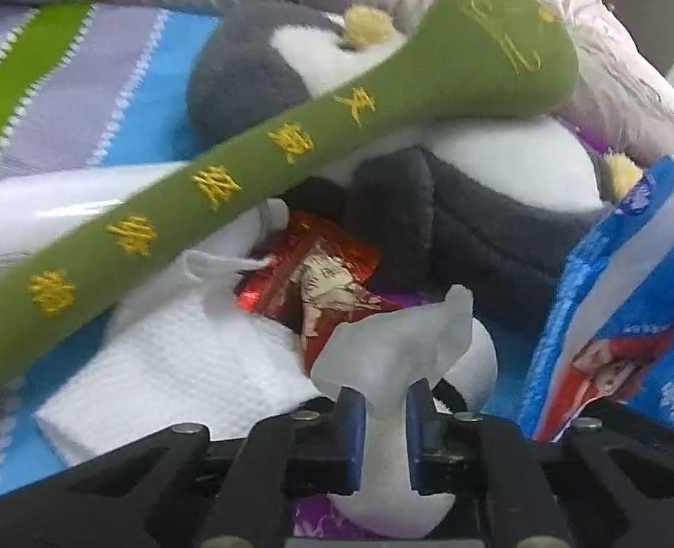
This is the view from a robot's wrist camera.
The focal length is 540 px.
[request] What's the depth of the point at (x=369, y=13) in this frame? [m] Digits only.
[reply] 0.278
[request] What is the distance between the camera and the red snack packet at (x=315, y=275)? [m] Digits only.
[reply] 0.239
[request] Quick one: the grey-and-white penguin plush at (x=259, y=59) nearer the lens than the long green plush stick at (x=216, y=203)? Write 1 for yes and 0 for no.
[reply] 0
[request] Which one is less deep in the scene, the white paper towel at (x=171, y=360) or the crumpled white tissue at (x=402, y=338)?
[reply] crumpled white tissue
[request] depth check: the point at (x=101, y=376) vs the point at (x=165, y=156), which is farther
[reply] point at (x=165, y=156)
